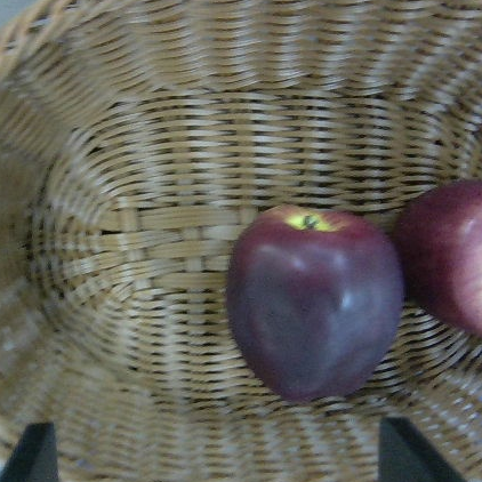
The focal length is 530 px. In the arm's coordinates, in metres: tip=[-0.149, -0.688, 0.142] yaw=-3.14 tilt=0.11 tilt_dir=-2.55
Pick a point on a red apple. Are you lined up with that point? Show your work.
Red apple: at (313, 280)
Where the gripper would land: (176, 336)
Error right in the image ≈ 0.052 m
Error up in the image ≈ 0.037 m
Image right, in the arm's axes = (cos(yaw), sin(yaw)) = (cos(-3.14), sin(-3.14)) = (-1.000, -0.002)
Image up, in the arm's axes = (-sin(yaw), cos(yaw)) = (0.002, -1.000)
Move = error right · image right + error up · image up = 0.052 · (-1.000, -0.002) + 0.037 · (0.002, -1.000) = (-0.052, -0.037) m
New position = tip + move = (-0.149, -0.688) + (-0.052, -0.037) = (-0.201, -0.725) m
Distance to move = √((-0.052)² + (-0.037)²) = 0.064 m
Lined up (within 0.02 m)? 0.064 ≥ 0.02, so no
